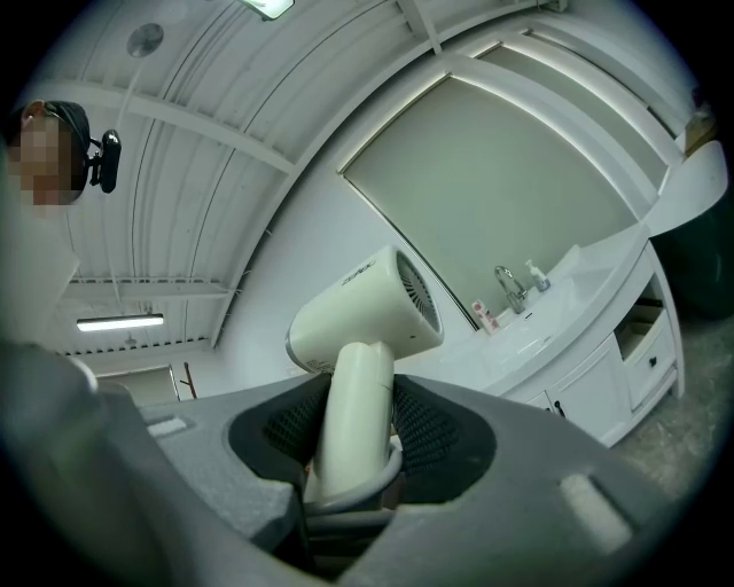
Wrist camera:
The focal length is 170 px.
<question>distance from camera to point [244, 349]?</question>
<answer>222.4 centimeters.</answer>
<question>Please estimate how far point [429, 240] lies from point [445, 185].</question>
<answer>41.2 centimeters.</answer>
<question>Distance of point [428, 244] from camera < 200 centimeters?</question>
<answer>Yep.</answer>
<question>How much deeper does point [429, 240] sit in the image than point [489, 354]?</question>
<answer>43.0 centimeters.</answer>
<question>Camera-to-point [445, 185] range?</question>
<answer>101.3 centimeters.</answer>
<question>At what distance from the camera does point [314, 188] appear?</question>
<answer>142.2 centimeters.</answer>
